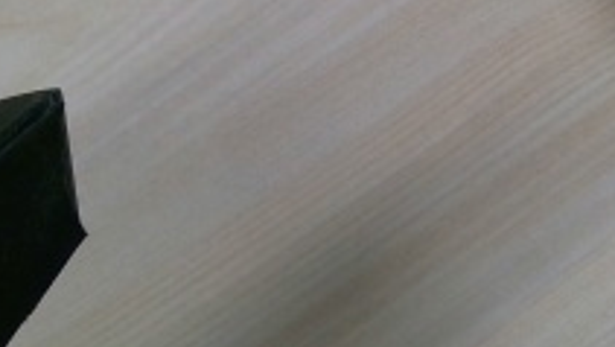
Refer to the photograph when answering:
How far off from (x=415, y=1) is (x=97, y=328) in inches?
4.59

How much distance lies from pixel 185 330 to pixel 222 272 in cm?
1.6

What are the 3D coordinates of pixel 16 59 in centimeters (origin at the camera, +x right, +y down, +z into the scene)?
(-7.8, -3.1, 17.0)

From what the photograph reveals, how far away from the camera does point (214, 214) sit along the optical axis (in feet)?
0.53

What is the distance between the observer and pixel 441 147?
161mm

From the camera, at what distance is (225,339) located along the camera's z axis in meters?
0.15

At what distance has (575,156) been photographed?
6.28 inches

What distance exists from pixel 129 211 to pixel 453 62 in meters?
0.09

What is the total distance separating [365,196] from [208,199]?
0.130 feet

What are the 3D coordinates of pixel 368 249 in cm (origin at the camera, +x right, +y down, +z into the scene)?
(1.5, 1.8, 15.8)

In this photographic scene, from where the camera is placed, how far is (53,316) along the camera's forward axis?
158 mm

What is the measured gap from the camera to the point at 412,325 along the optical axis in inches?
6.09

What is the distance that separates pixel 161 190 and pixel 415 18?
3.20 inches

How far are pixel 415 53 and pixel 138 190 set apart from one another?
8.0 centimetres

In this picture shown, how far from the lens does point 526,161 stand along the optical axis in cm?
16.0

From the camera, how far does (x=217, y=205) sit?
0.16 m

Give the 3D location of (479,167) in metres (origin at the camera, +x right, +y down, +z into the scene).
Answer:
(0.044, -0.002, 0.160)

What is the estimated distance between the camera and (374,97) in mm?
165
